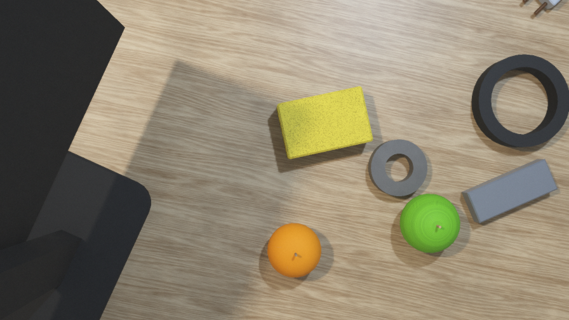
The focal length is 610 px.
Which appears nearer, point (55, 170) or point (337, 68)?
point (55, 170)

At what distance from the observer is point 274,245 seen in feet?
2.136

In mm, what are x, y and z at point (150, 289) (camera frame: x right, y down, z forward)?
(-152, 148, 692)

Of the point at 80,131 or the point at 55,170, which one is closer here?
the point at 55,170

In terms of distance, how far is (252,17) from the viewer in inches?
27.42

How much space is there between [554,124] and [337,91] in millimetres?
250

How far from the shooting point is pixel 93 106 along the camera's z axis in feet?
2.265

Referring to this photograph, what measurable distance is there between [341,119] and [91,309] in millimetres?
350

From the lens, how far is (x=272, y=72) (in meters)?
0.697

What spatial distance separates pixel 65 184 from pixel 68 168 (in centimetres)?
1.8

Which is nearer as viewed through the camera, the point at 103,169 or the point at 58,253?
the point at 58,253

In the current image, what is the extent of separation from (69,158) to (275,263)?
25.9 cm

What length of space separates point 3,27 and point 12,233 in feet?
0.775

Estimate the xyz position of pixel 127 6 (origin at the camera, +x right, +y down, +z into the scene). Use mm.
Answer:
(-179, -176, 692)

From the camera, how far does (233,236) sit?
0.695 metres

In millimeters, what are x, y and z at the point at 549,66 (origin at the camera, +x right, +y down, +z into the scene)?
(299, -105, 683)

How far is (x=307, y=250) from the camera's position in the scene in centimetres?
64.5

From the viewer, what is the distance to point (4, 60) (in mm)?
384

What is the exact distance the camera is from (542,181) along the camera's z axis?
0.685m

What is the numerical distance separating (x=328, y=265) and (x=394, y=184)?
0.395 ft

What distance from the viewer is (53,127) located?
20.39 inches
